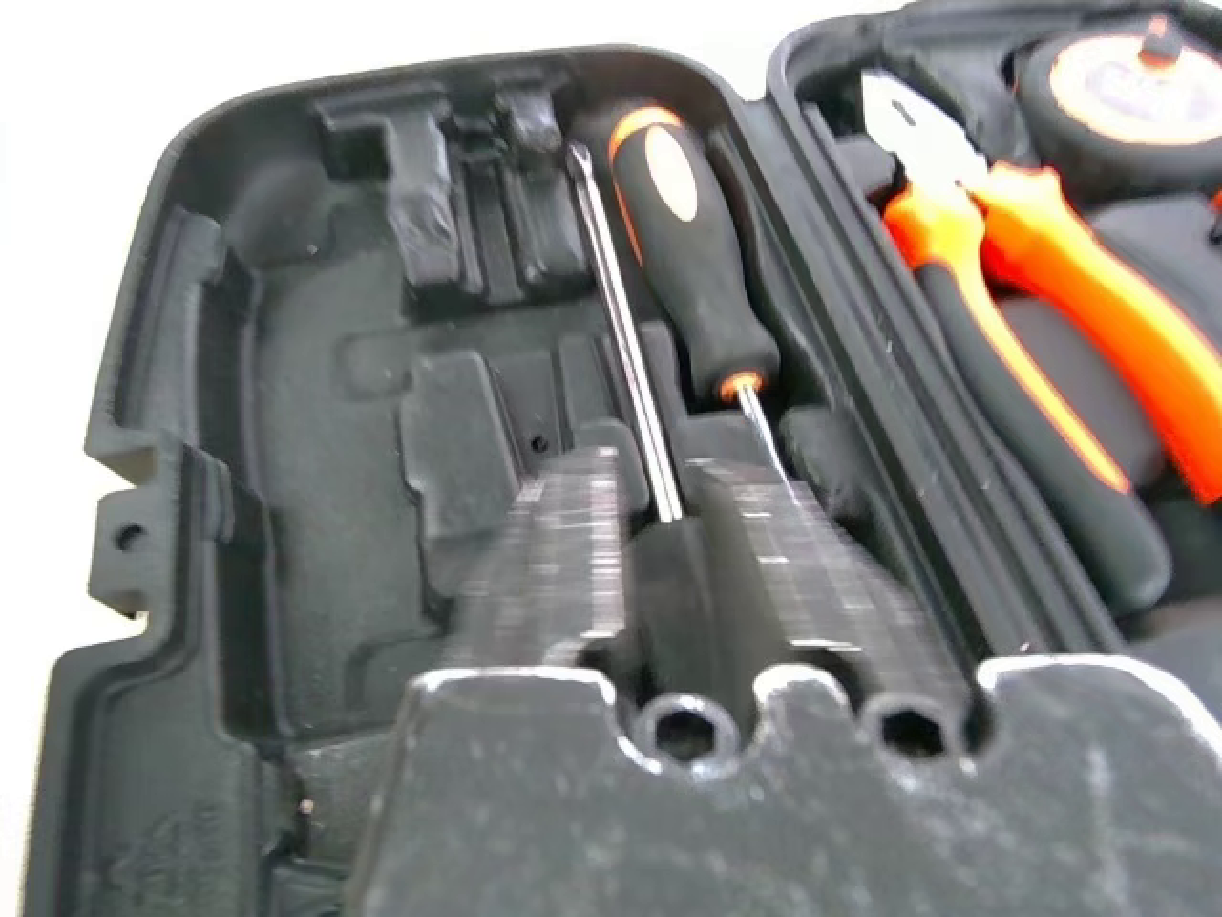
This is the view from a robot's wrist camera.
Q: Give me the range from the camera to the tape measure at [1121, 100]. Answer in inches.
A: 7.5 inches
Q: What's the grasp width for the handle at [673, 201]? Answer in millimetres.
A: 21 millimetres
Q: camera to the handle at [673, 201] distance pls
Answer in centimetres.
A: 17.1 centimetres
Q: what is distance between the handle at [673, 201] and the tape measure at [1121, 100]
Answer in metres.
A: 0.120 metres
